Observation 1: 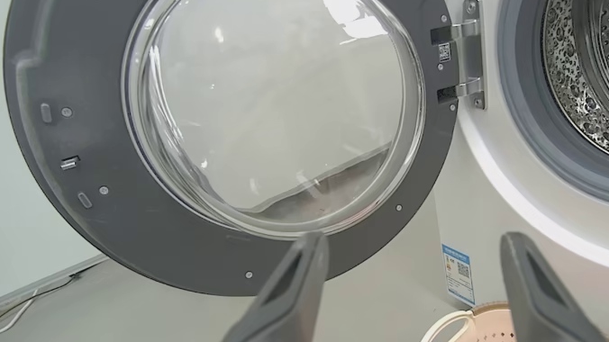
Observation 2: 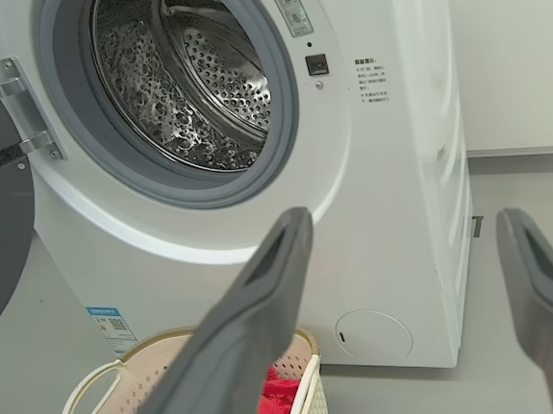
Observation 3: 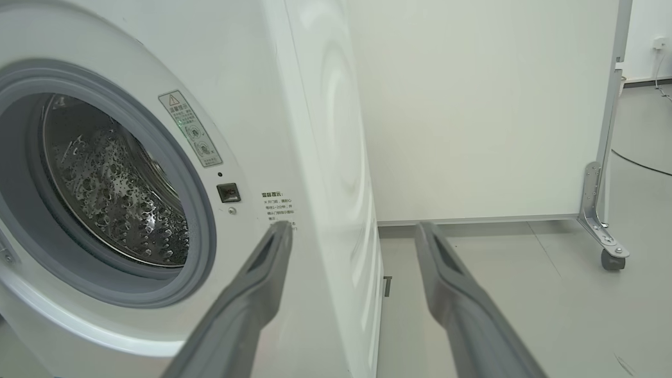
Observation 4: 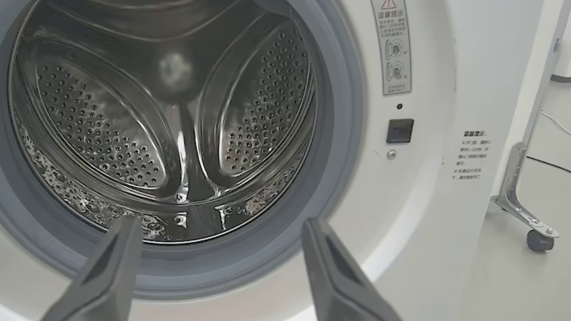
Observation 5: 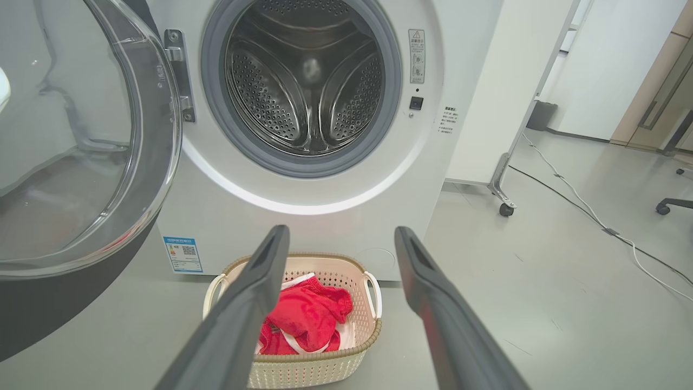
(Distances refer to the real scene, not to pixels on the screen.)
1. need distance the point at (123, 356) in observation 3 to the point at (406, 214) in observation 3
The point at (123, 356) in observation 3 and the point at (406, 214) in observation 3 are 77.5cm apart.
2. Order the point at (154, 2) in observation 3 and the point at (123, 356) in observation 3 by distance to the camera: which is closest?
Looking at the point at (154, 2) in observation 3 and the point at (123, 356) in observation 3, what sits nearer the lens is the point at (154, 2) in observation 3.
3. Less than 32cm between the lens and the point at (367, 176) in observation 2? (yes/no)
No
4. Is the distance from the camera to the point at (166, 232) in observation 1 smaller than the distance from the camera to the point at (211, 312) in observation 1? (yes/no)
Yes
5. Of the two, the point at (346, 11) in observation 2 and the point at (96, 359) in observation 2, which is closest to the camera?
In the comparison between the point at (346, 11) in observation 2 and the point at (96, 359) in observation 2, the closer to the camera is the point at (346, 11) in observation 2.
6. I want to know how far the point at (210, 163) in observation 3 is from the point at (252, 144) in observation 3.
As the crow flies, the point at (210, 163) in observation 3 to the point at (252, 144) in observation 3 is 6.4cm.
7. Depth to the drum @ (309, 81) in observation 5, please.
Looking through the camera, the drum @ (309, 81) in observation 5 is about 71.9cm away.
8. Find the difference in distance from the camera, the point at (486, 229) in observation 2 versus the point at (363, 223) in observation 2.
Relative to the point at (363, 223) in observation 2, the point at (486, 229) in observation 2 is further back by 38.4cm.
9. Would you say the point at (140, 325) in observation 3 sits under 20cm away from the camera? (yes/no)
No
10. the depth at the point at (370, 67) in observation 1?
Along the camera's viewing axis, the point at (370, 67) in observation 1 is 49.4cm out.
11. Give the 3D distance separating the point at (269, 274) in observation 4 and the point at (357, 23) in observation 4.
In the real scene, the point at (269, 274) in observation 4 and the point at (357, 23) in observation 4 are separated by 23.4cm, point to point.
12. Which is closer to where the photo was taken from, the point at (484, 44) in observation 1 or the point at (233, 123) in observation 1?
Of the two, the point at (484, 44) in observation 1 and the point at (233, 123) in observation 1, the one nearest the camera is the point at (233, 123) in observation 1.
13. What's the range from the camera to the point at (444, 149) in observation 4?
From the look of it, the point at (444, 149) in observation 4 is 35.2cm from the camera.
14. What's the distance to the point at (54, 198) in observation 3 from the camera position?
The point at (54, 198) in observation 3 appears at a camera distance of 47.5cm.
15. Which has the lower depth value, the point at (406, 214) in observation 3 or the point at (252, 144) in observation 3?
Between the point at (252, 144) in observation 3 and the point at (406, 214) in observation 3, the nearer to the camera turns out to be the point at (252, 144) in observation 3.
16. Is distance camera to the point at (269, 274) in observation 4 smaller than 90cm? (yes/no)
Yes
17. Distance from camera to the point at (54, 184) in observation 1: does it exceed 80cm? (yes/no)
No
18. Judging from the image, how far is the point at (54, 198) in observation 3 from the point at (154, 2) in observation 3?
A straight line from the point at (54, 198) in observation 3 to the point at (154, 2) in observation 3 would be 38.7cm long.
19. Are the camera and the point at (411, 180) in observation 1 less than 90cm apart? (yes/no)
Yes
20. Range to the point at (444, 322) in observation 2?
The scene depth at the point at (444, 322) in observation 2 is 58.7cm.
